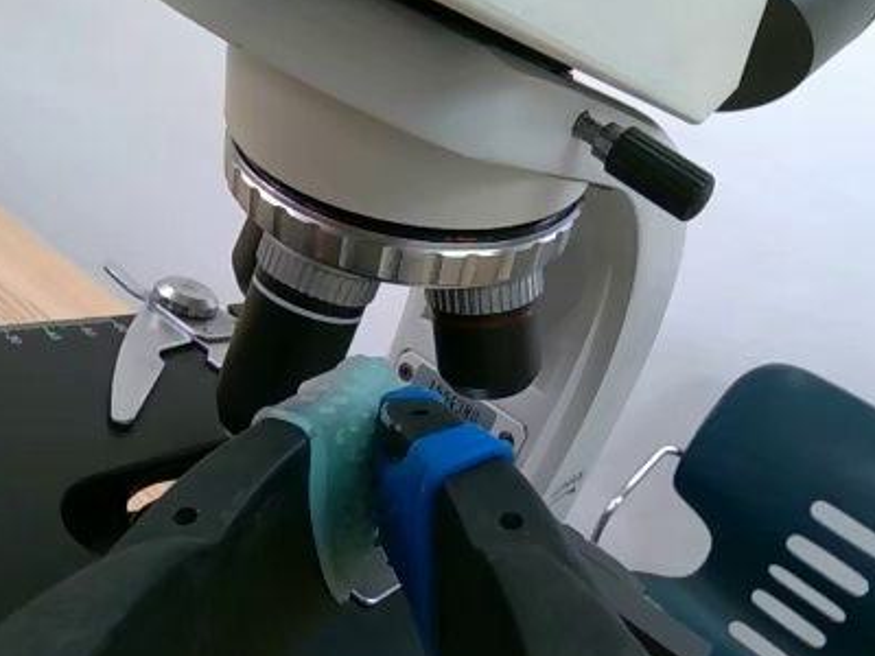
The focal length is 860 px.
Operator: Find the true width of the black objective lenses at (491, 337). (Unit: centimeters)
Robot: Around 2.0cm, I'd say.
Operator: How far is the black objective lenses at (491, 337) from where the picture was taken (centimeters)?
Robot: Around 16.3cm.
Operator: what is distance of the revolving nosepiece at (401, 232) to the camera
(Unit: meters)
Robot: It's roughly 0.139m from the lens.
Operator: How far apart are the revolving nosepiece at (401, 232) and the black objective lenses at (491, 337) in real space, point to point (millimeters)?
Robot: Straight line: 33mm.
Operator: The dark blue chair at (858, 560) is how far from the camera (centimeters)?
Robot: Looks like 105.6cm.
